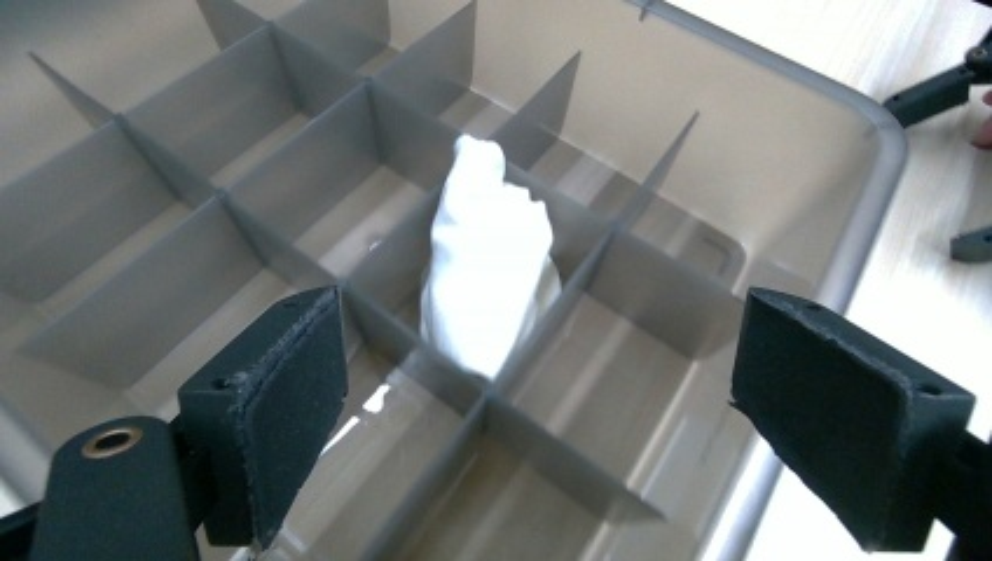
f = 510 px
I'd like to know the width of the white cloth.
Somewhere near 4.9 cm.
